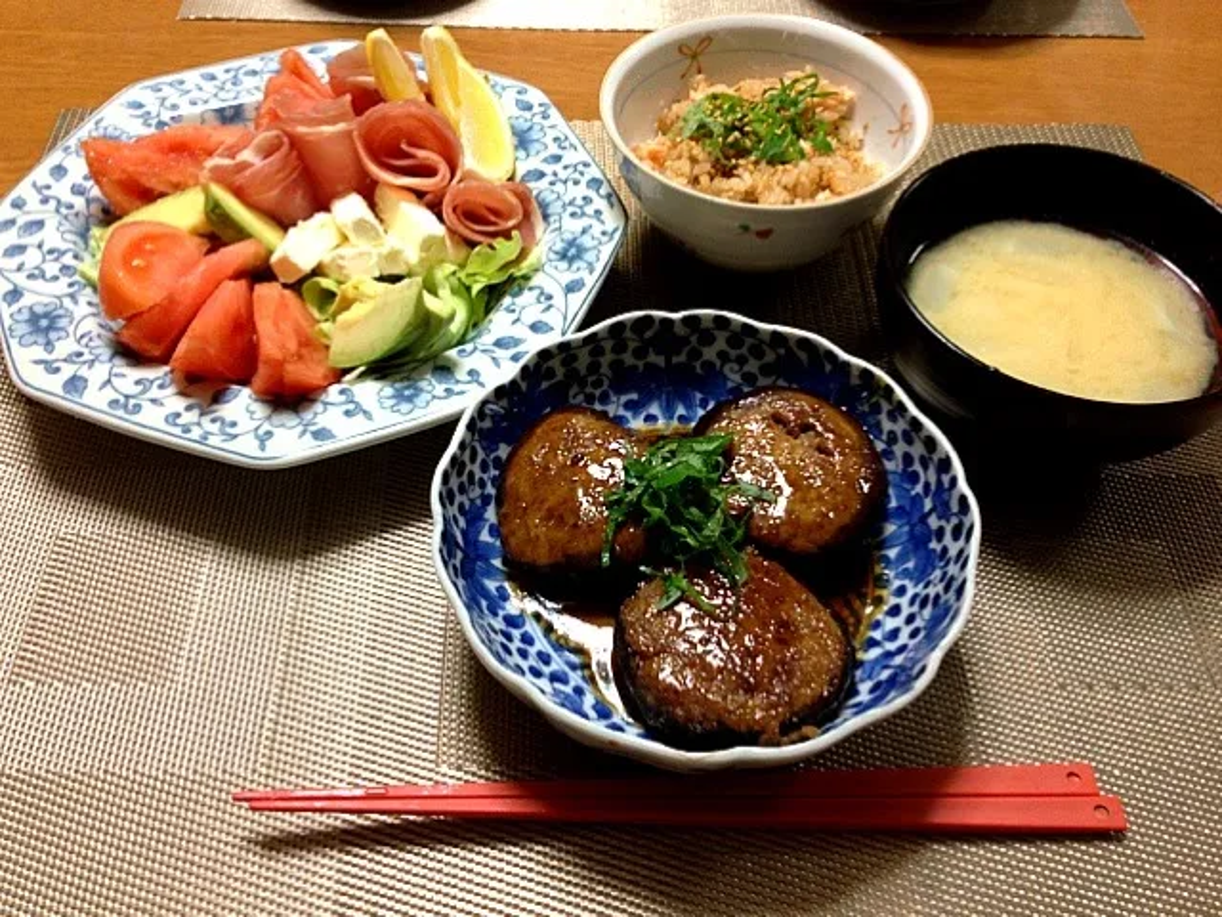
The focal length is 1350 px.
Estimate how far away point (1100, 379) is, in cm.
40.9
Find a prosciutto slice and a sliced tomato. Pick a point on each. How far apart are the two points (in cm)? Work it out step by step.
Prosciutto slice: at (266, 176), depth ≈ 44.9 cm
Sliced tomato: at (189, 300), depth ≈ 42.9 cm
Difference in the image plane ≈ 4.8 cm
Depth difference = 44.9 - 42.9 = 2.0 cm
Distance = √(difference in the image plane² + depth difference²) = √(4.8² + 2.0²) = 5.2 cm
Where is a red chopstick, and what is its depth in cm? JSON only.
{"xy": [760, 801], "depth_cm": 35.3}
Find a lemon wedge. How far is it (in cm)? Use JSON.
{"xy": [468, 106], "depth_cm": 48.8}
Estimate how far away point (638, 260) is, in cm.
49.0
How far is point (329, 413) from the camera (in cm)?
41.2
